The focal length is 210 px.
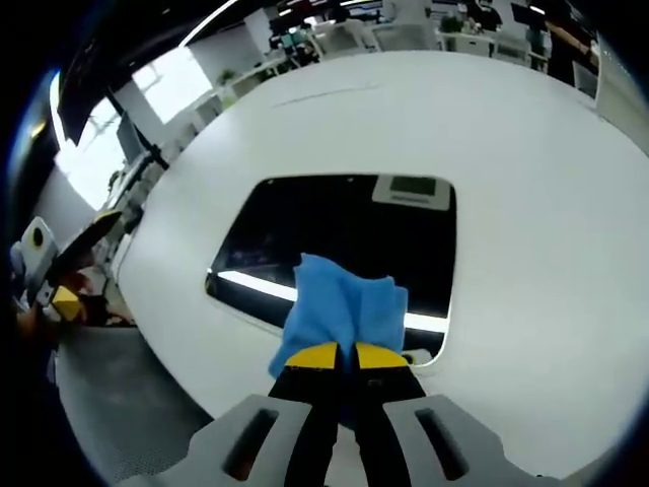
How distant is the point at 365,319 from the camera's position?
10.9cm

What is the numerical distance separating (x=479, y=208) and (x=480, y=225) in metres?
0.019

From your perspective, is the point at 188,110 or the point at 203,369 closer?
the point at 203,369

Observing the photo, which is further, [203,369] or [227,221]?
[227,221]

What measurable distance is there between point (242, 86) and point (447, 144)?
13.938 feet

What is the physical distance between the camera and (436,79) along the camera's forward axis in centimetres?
32.9

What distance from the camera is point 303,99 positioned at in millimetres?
421

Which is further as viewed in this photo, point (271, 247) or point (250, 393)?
point (271, 247)

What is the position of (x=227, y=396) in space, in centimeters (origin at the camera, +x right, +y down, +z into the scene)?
(-9.1, 12.4, 13.1)

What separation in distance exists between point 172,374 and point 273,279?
17.2cm

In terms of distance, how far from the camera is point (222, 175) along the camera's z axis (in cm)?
32.3

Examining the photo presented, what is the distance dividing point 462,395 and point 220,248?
0.844ft

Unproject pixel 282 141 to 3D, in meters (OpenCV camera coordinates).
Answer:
(-0.088, -0.175, 0.311)

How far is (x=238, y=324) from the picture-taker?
0.539ft

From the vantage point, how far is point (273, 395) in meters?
0.063

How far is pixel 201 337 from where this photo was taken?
0.551 ft

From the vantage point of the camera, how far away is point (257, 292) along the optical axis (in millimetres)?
170

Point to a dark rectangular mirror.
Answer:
[345, 239]

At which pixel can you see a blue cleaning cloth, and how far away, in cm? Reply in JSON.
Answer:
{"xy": [343, 309], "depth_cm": 11.6}
